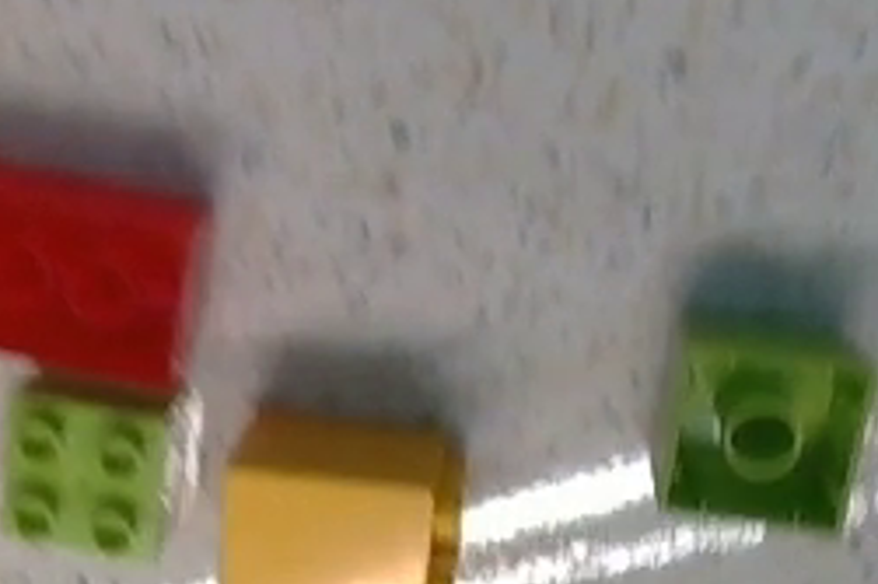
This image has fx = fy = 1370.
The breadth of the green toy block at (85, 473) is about 3.2 centimeters.
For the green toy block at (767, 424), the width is 3.2 centimeters.
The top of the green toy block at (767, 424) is 2.4 centimeters above the tabletop.
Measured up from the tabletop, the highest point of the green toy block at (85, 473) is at 2.3 centimeters.
